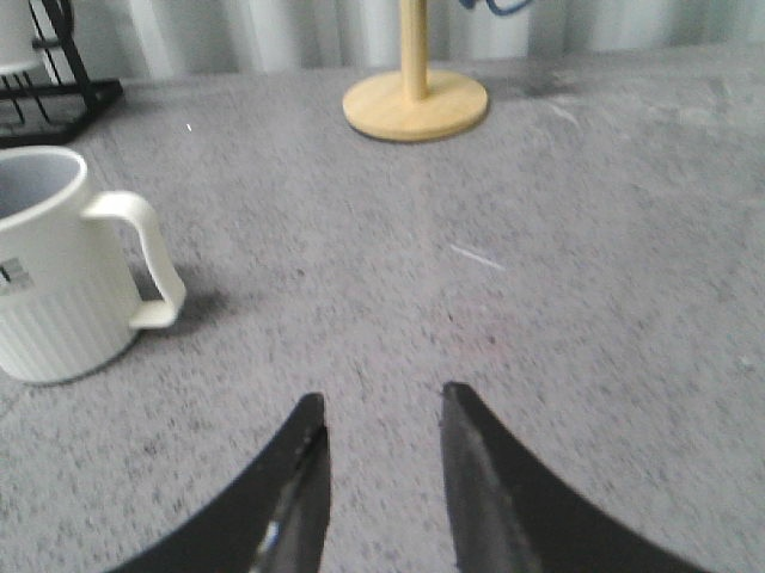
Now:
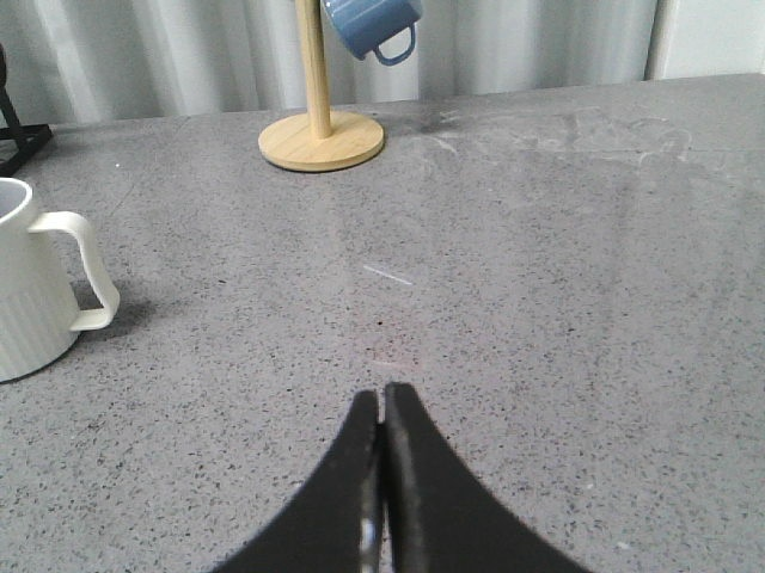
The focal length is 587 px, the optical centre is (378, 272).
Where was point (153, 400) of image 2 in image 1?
[219, 421]
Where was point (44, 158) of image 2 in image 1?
[114, 116]
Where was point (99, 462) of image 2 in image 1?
[154, 498]
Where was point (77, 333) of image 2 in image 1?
[136, 330]
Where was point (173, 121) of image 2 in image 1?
[250, 77]
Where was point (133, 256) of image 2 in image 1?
[202, 235]
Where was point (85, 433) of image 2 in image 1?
[140, 458]
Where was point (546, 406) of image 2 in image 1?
[727, 480]
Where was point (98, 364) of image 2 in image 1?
[159, 368]
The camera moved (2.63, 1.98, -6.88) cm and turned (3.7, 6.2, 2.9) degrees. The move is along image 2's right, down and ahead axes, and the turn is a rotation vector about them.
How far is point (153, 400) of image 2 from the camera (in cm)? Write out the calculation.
Same point in image 1: (219, 421)
Lens distortion: small
With the camera's turn undone = (219, 421) rotated by (-3.7, -6.2, -2.9) degrees = (154, 478)
Disparity in y = 478 - 400 = 78 px
Pixels from centre = 478 - 272 = 206 px
Depth = (focal length * move down - pixels from centre * move ahead) / disparity = (587 * 1.98 - 206 * (-6.88)) / 78 = (1162.26 - (-1417.28)) / 78 = 2579.54 / 78 = 33.1 cm
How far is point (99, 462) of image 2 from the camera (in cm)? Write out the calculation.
Same point in image 1: (154, 498)
Lens distortion: small
With the camera's turn undone = (154, 498) rotated by (-3.7, -6.2, -2.9) degrees = (84, 569)
Disparity in y = 569 - 462 = 107 px
Pixels from centre = 569 - 272 = 297 px
Depth = (focal length * move down - pixels from centre * move ahead) / disparity = (587 * 1.98 - 297 * (-6.88)) / 107 = (1162.26 - (-2043.36)) / 107 = 3205.62 / 107 = 30.0 cm
